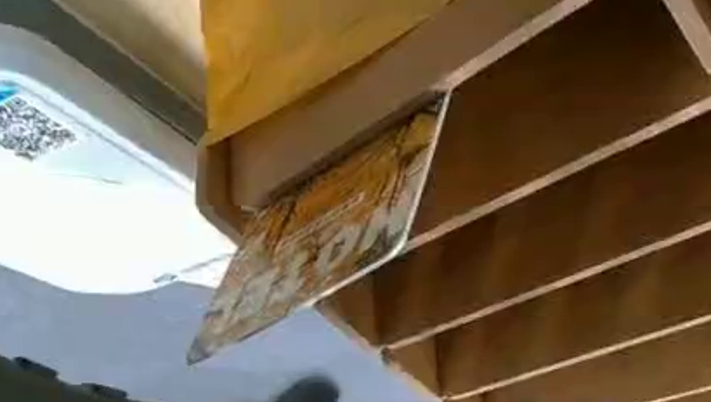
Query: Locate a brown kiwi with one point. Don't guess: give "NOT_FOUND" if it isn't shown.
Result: NOT_FOUND
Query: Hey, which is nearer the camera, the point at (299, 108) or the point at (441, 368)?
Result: The point at (299, 108).
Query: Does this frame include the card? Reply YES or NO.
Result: YES.
